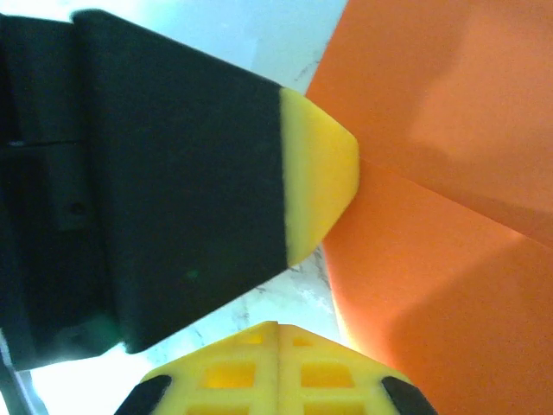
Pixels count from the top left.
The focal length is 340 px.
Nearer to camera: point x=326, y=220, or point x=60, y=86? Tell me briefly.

point x=60, y=86

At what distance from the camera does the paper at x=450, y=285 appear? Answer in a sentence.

That's 8.4 centimetres.

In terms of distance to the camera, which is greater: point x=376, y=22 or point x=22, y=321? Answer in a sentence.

I think point x=376, y=22.

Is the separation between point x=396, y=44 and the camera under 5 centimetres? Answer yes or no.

no

